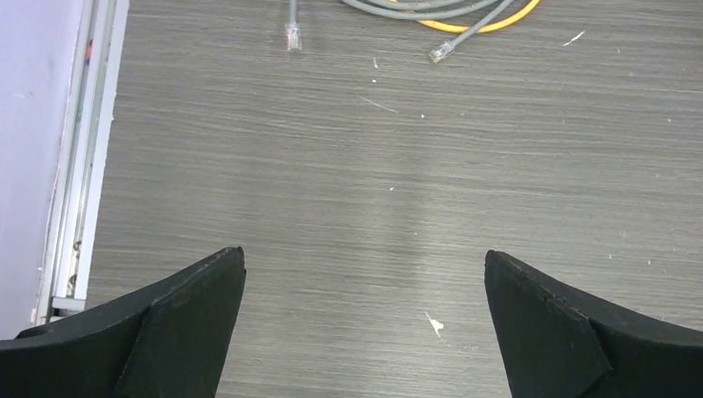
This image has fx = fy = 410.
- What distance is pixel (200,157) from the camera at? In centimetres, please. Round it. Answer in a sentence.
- The depth of pixel (200,157) is 39 centimeters.
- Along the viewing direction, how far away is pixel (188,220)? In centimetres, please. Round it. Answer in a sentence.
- Measured from the camera, pixel (188,220) is 38 centimeters away.
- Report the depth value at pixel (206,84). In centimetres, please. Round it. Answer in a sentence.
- Pixel (206,84) appears at a camera distance of 39 centimeters.
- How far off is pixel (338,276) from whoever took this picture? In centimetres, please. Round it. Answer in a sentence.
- Seen from the camera, pixel (338,276) lies at a depth of 37 centimeters.
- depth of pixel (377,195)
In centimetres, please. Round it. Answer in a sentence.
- From the lens, pixel (377,195) is about 37 centimeters away.
